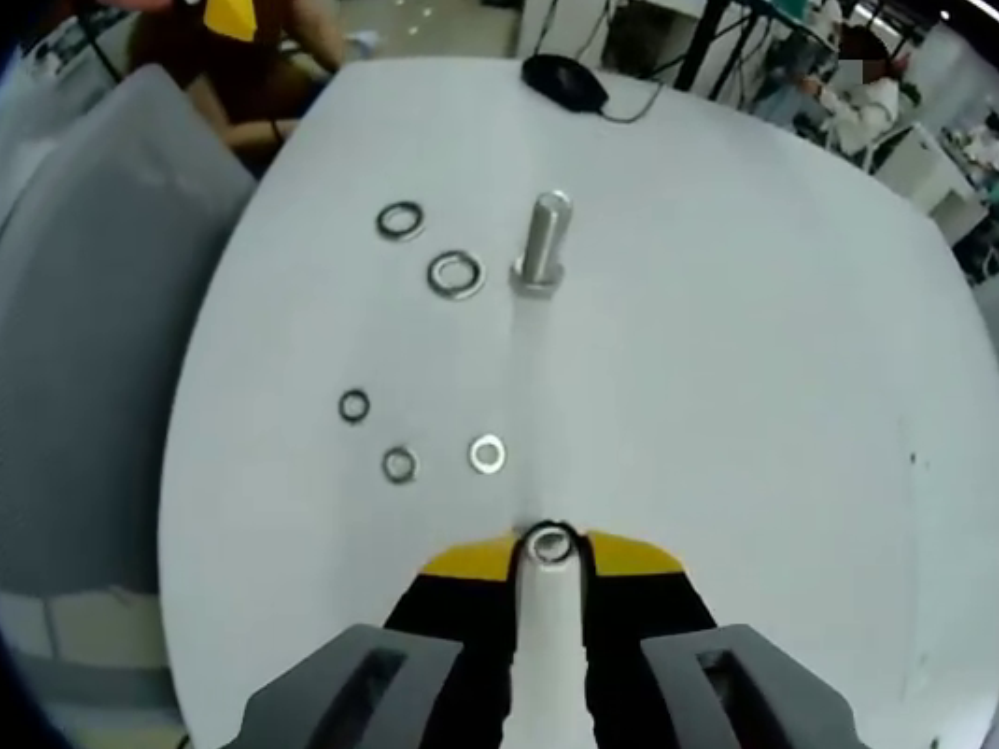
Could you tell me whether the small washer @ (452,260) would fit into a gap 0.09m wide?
Yes
